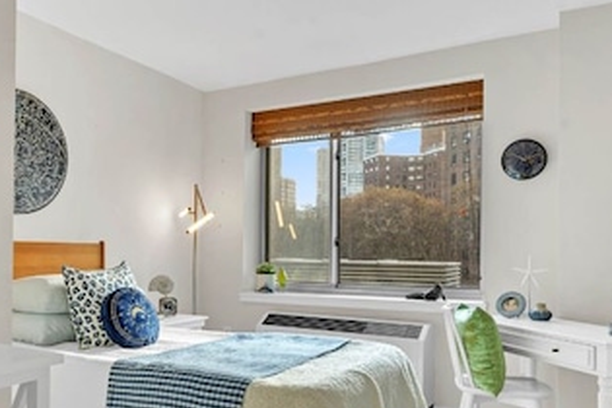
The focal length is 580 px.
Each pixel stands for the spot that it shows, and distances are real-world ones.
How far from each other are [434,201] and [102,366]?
9.68ft

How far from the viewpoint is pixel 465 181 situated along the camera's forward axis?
435cm

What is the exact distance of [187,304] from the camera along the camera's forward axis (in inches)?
188

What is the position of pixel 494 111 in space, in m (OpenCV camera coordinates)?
(1.20, -0.58, 4.09)

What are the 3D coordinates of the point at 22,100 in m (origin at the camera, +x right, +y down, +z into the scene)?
(-1.70, -0.62, 3.31)

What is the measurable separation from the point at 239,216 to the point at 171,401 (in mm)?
2932

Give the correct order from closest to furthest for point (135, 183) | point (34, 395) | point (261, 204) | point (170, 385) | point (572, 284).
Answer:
point (34, 395) < point (170, 385) < point (572, 284) < point (135, 183) < point (261, 204)

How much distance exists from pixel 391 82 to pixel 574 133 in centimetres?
130

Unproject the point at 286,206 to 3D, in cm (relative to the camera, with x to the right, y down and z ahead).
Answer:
(-19, 4, 502)

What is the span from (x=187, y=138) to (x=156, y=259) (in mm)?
1090

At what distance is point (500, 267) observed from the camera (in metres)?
4.01

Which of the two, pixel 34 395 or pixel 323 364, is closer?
pixel 34 395

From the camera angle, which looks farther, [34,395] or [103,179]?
[103,179]

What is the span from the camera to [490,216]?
407 cm

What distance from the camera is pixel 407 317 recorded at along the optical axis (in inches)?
166

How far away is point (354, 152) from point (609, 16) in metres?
1.85

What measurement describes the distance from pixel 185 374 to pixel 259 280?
279 cm

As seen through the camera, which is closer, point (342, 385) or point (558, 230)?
point (342, 385)

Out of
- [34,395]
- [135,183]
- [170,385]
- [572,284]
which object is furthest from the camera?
[135,183]

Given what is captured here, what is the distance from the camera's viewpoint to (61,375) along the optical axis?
226 centimetres

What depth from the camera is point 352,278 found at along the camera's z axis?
4685mm

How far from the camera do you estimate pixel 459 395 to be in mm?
4022

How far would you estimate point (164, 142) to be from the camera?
4562mm
